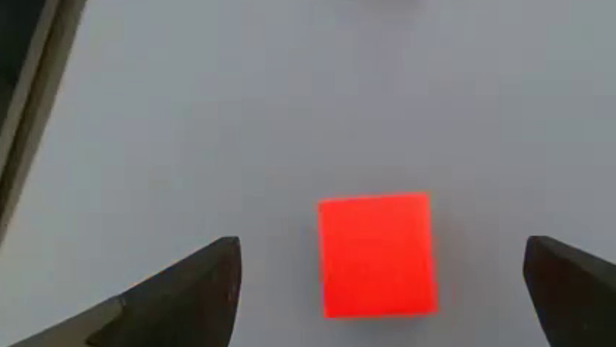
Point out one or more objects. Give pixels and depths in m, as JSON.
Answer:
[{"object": "red cube", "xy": [375, 254], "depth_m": 0.125}]

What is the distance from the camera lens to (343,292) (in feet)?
0.407

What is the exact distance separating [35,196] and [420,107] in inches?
5.64

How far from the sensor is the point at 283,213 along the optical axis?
0.531 ft

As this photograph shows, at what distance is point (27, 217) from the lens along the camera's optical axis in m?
0.178

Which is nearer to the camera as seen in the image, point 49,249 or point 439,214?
point 439,214

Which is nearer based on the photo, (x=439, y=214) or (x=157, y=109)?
(x=439, y=214)

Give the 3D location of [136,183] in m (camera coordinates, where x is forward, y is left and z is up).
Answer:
(0.173, 0.061, -0.004)

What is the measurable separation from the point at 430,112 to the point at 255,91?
63mm

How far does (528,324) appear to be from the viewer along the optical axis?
0.463ft

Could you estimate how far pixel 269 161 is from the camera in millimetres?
166

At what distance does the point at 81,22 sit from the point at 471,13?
15.0cm

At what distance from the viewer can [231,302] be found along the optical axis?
0.100 m

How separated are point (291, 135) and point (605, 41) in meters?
0.112

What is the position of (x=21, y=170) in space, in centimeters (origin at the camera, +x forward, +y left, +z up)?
(18.2, 10.7, 0.1)

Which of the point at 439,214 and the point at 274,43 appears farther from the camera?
the point at 274,43

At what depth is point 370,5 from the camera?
17.1cm

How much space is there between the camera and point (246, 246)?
162 mm
